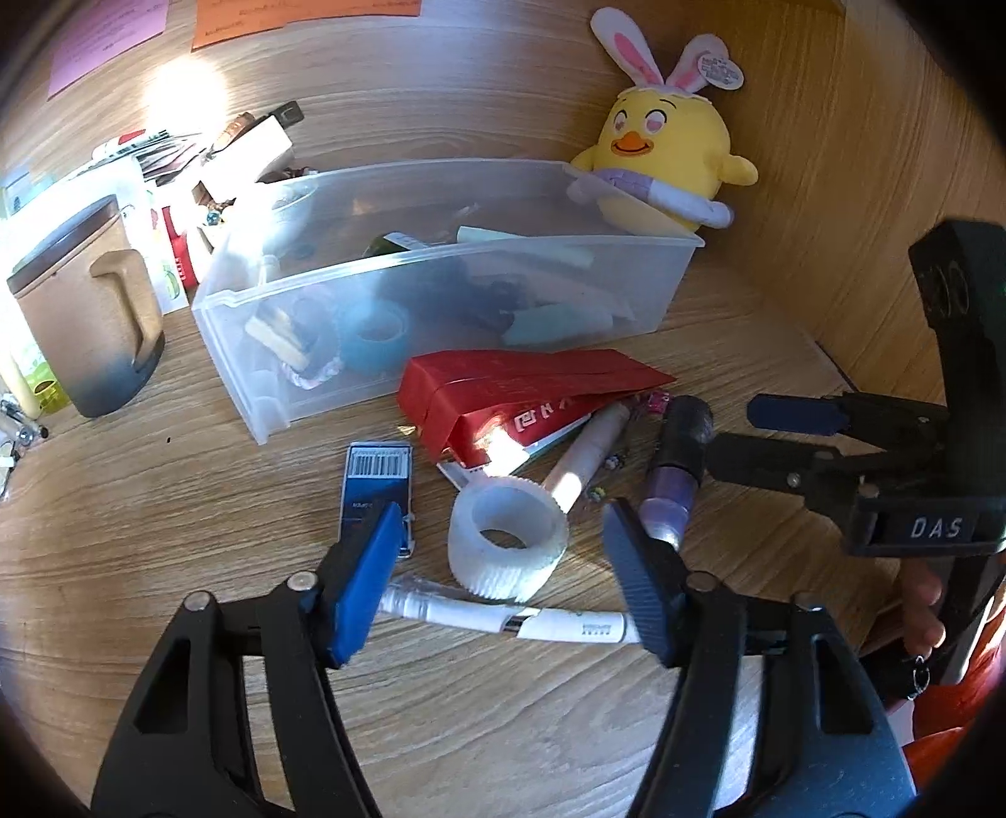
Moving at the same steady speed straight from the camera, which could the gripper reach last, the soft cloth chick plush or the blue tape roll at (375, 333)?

the soft cloth chick plush

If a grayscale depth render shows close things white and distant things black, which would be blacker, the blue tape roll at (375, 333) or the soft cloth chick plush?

the soft cloth chick plush

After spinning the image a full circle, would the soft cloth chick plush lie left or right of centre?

right

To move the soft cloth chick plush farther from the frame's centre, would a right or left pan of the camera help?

left

